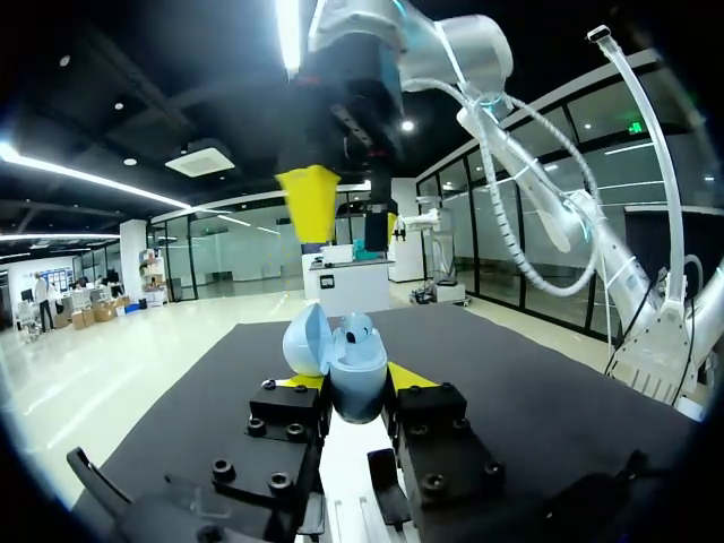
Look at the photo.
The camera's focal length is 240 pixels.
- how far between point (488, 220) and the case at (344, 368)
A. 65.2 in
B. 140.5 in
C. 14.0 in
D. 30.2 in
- B.
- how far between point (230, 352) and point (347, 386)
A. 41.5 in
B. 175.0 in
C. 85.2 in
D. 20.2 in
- D.
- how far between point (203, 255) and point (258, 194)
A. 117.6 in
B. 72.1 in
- B.
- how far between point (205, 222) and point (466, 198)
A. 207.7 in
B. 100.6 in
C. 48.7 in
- A.
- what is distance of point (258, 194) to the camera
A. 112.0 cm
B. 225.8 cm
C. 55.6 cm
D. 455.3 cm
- D.
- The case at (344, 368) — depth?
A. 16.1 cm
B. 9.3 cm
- B.
